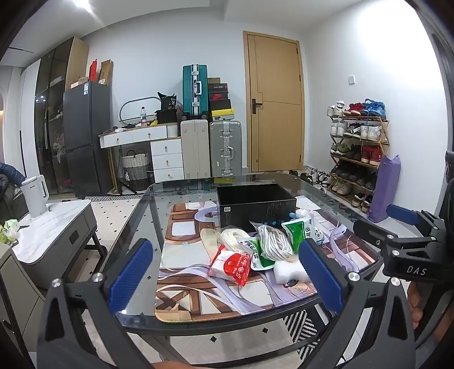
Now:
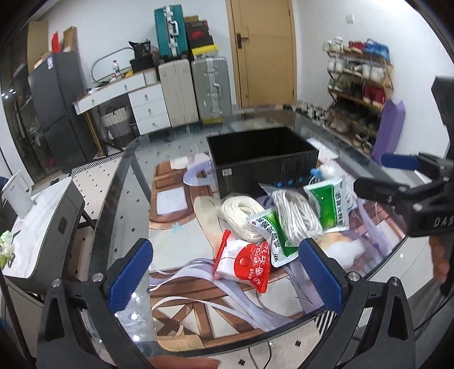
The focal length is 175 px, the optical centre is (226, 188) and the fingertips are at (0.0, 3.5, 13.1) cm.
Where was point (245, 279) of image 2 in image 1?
[230, 275]
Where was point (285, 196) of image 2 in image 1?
[266, 228]
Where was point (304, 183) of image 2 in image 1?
[283, 222]
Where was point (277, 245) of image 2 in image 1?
[256, 257]
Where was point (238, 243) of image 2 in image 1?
[228, 252]
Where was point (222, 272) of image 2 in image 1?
[214, 268]
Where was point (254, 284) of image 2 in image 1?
[237, 279]
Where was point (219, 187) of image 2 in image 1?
[221, 223]
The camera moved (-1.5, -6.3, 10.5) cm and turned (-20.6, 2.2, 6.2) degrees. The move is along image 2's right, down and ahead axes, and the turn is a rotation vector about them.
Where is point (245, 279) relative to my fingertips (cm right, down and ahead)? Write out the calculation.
Match in image 1: (230, 275)
Lens distortion: large, but it mostly cancels out here
Corrected for the turn = (230, 275) rotated by (20.6, -2.2, -6.2) degrees = (228, 205)
Shift in y = 205 - 279 = -74 px
Pixels from centre = 205 - 188 = 17 px
Depth = (focal length * move down - pixels from centre * move ahead) / shift = (175 * (-6.3) - 17 * 10.5) / (-74) = (-1102.5 - 178.5) / (-74) = -1281 / (-74) = 17.3 cm
Right of the camera ~ 2.2 cm
Down from the camera ~ 10.1 cm
From the fingertips = (right, down, depth) - fingertips = (2.2, 10.1, 17.3) - (0.0, 3.5, 13.1) = (2.2, 6.6, 4.2) cm
Between the fingers? no
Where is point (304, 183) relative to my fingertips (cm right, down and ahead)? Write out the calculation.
Match in image 1: (283, 222)
Lens distortion: too large to triangulate
Depth ~ 30.3 cm
Right of the camera ~ 14.6 cm
Down from the camera ~ -0.9 cm
From the fingertips = (right, down, depth) - fingertips = (14.6, -0.9, 30.3) - (0.0, 3.5, 13.1) = (14.6, -4.4, 17.2) cm
Between the fingers? no
